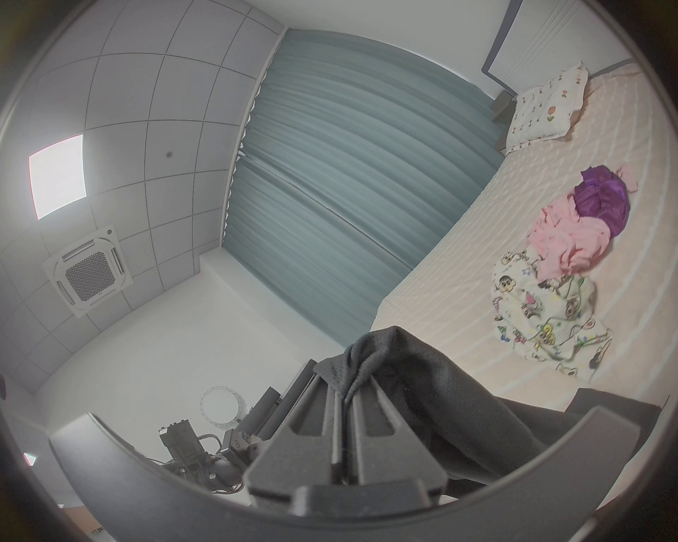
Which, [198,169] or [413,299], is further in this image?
[198,169]

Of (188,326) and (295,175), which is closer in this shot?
(295,175)

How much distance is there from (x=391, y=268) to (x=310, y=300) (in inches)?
50.08

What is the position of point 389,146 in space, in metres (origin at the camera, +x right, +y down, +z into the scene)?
(0.443, -1.094, 1.376)

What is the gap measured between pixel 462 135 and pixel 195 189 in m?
2.915

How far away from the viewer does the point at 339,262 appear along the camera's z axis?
2.107 m

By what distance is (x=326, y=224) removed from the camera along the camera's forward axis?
1959 mm

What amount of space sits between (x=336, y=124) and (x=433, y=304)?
68.40 inches

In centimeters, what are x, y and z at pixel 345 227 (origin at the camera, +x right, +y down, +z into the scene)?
(6.9, -46.7, 188.6)

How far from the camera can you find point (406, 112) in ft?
3.875

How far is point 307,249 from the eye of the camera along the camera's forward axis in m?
2.213

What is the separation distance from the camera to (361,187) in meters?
1.641

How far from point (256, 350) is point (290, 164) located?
249.5 cm

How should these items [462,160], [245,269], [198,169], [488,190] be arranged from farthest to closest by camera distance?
[245,269] → [198,169] → [462,160] → [488,190]

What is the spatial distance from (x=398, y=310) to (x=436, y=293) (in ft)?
1.236

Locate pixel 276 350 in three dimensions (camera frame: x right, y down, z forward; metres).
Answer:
(-0.933, 1.186, 2.536)

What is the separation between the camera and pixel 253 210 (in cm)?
229.4

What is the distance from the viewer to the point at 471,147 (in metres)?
1.110

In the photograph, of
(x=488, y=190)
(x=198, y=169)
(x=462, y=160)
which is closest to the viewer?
(x=488, y=190)

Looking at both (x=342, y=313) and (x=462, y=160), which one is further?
(x=342, y=313)

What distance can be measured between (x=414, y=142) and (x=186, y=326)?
138.14 inches

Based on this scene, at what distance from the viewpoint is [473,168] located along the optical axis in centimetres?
117.8

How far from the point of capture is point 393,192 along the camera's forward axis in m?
1.545
